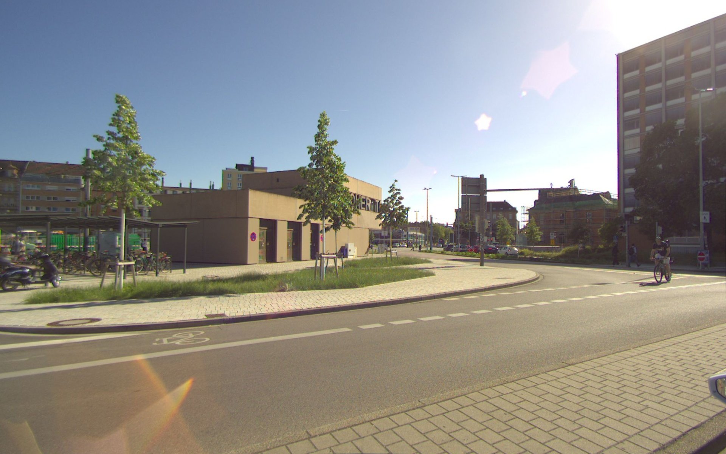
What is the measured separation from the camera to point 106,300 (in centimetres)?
919

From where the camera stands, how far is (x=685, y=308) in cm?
791

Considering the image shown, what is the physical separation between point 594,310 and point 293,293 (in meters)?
7.35

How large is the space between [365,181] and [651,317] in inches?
1328

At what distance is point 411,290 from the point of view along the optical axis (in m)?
10.4

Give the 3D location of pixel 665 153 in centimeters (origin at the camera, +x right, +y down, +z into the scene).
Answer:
(3634, -891, 4515)

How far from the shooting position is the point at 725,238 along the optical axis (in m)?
50.6

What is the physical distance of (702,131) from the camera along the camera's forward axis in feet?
148

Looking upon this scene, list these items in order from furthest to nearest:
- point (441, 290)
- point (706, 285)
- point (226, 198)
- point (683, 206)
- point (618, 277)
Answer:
point (683, 206) > point (226, 198) > point (618, 277) > point (706, 285) > point (441, 290)

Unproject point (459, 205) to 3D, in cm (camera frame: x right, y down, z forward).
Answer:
(667, -166, 2646)

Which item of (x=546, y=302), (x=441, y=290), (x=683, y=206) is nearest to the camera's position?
(x=546, y=302)

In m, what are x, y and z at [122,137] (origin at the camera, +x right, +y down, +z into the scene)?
(-7.44, -2.72, 11.37)

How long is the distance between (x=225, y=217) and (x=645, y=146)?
160 feet

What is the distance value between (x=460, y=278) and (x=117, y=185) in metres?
11.9

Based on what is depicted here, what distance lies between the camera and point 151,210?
26768 millimetres

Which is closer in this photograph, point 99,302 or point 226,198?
point 99,302

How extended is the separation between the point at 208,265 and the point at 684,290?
68.6ft

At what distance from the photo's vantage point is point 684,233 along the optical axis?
54.7m

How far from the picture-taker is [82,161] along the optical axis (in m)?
10.9

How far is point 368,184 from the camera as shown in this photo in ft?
131

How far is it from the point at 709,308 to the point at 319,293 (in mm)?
8891

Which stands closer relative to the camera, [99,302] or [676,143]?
[99,302]

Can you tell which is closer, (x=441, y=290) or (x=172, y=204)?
(x=441, y=290)
